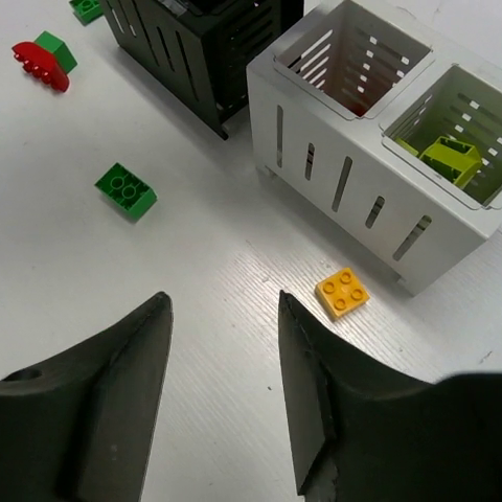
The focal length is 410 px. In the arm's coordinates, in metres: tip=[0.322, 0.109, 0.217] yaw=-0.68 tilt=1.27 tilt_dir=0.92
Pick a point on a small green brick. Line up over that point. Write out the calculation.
Small green brick: at (119, 183)
Going straight down, the gripper lands at: (252, 368)
Gap right in the image ≈ -0.126 m
Gap up in the image ≈ 0.169 m
Image right, in the arm's axes = (cos(yaw), sin(yaw)) = (cos(-0.68), sin(-0.68)) = (0.778, -0.629)
Image up, in the arm's axes = (-sin(yaw), cos(yaw)) = (0.629, 0.778)
Move = gap right × image right + gap up × image up = -0.126 × (0.778, -0.629) + 0.169 × (0.629, 0.778) = (0.008, 0.211) m
Target = tip + move = (0.322, 0.109) + (0.008, 0.211) = (0.330, 0.320) m
Distance to move = √(0.008² + 0.211²) = 0.211 m
Already lined up (within 0.02 m)? 0.211 ≥ 0.02, so no
